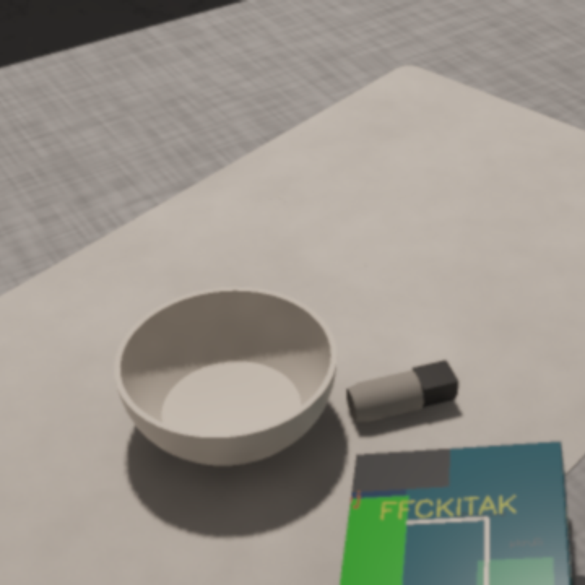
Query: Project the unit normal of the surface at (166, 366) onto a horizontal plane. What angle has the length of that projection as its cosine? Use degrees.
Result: 38
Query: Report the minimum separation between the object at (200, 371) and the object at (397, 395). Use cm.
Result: 1
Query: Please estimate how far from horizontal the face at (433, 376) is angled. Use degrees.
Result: 0
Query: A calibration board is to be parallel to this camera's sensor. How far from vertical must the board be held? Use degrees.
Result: 39
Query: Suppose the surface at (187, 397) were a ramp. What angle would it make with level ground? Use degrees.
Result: 0
